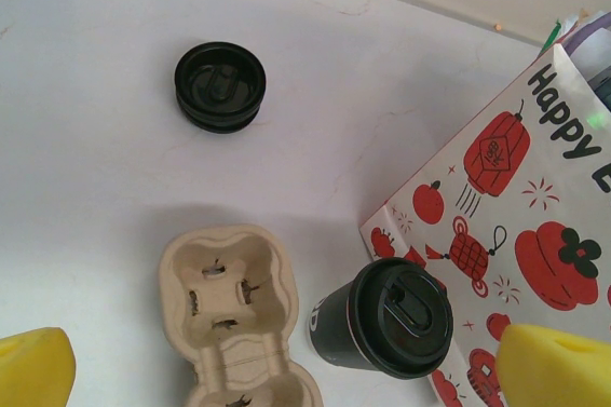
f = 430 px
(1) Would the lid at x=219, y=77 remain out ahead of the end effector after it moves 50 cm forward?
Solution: no
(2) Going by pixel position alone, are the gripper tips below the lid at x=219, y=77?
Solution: yes
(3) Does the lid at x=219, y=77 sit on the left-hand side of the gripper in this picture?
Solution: yes
